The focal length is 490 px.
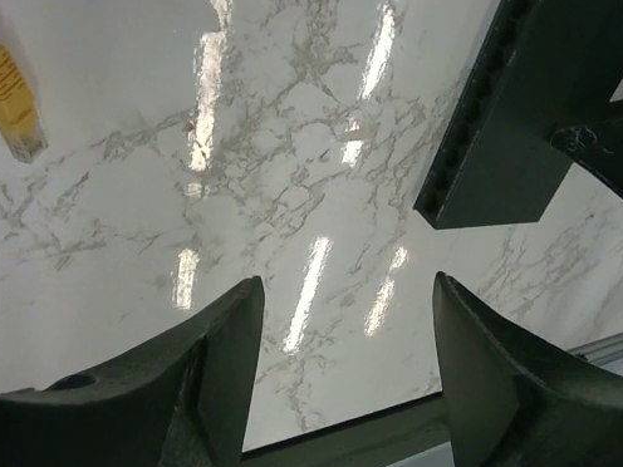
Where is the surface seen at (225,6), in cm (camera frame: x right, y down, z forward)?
(-3.4, -8.9, 19.3)

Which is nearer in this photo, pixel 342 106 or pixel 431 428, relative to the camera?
pixel 342 106

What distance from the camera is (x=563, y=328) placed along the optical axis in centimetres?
57.2

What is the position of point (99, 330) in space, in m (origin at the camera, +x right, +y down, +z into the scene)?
(-0.112, 0.052, 0.273)

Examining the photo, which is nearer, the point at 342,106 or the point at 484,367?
the point at 484,367

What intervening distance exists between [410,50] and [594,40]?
10.7cm

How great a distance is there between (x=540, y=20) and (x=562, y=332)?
45.5 cm

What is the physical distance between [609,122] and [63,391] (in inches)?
11.26

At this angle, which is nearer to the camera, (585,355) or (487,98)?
(487,98)

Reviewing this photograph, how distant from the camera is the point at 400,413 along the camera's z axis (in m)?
0.506

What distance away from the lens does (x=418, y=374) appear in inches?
18.71

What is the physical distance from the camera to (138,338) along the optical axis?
28.8 cm

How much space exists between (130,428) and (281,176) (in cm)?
20.3

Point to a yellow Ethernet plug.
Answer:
[5, 93]

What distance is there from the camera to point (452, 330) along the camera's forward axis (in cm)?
11.6

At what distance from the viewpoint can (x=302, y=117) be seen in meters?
0.239

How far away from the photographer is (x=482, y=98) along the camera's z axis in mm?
258

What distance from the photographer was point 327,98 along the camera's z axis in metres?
0.238
